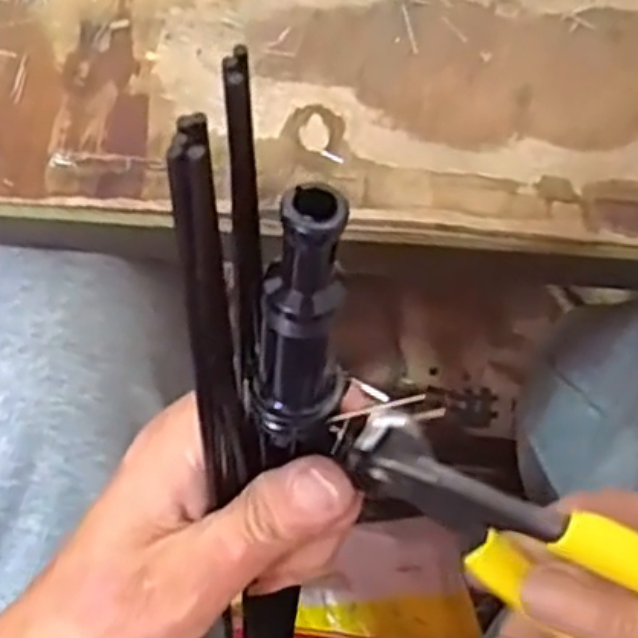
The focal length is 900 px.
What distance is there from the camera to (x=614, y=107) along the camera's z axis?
40.0 cm

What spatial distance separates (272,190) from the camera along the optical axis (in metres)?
0.394

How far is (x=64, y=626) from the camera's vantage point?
248 millimetres

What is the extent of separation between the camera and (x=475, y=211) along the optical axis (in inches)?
15.34

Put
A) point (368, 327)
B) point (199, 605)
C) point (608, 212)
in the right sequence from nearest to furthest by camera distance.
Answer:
point (199, 605) < point (608, 212) < point (368, 327)

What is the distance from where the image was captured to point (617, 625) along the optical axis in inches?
9.03

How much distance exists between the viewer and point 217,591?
238mm

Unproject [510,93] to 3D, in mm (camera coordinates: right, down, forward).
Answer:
(84, -98, 406)

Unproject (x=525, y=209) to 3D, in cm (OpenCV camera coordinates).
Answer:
(8.7, -4.6, 38.8)

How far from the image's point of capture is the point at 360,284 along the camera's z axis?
1.086 m

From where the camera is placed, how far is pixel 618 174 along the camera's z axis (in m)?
0.387

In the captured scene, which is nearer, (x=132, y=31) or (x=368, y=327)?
(x=132, y=31)

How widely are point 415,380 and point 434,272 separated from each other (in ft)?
0.448

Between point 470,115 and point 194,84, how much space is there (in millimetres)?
123

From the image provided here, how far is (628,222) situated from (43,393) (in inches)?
10.60

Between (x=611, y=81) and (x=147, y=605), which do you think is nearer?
(x=147, y=605)

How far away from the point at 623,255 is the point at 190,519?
0.748 feet

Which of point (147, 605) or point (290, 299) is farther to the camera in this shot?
point (147, 605)

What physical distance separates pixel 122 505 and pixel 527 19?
293mm

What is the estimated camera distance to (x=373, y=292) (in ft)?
3.576

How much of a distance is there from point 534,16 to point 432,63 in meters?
0.051

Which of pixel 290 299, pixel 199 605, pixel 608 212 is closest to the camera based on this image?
pixel 290 299

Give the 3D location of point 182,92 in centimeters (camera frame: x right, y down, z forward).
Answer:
(-6.1, -10.0, 40.9)
